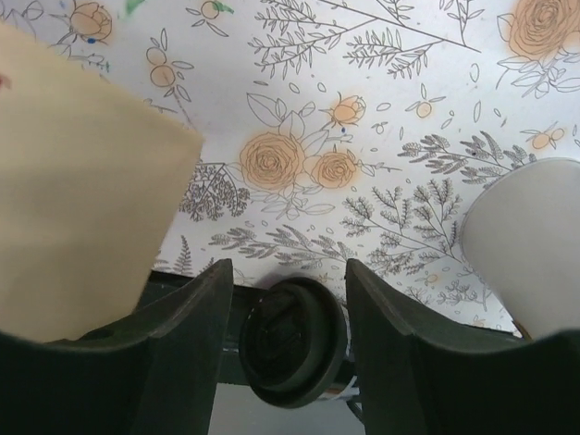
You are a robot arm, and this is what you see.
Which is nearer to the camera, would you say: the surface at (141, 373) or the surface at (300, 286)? the surface at (141, 373)
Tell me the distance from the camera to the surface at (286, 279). 0.286 m
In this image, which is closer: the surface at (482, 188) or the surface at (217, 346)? the surface at (217, 346)
